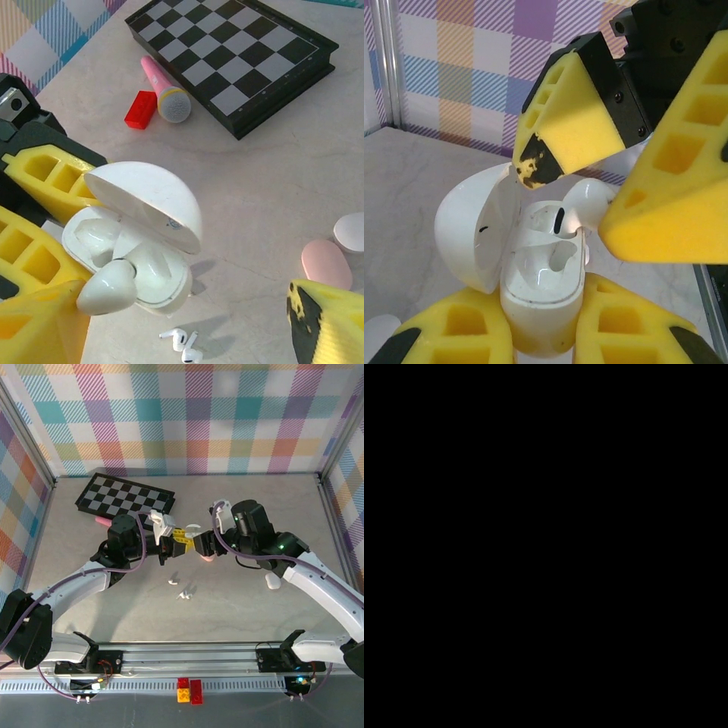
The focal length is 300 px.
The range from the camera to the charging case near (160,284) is 0.091 m.
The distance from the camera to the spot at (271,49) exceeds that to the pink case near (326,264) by 0.132 m.
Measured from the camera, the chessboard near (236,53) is 0.451 m away.
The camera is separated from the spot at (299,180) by 0.375 m.
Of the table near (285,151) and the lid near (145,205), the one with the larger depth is the table.
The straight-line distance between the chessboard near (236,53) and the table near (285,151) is 0.173 m.
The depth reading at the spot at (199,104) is 0.482 m.
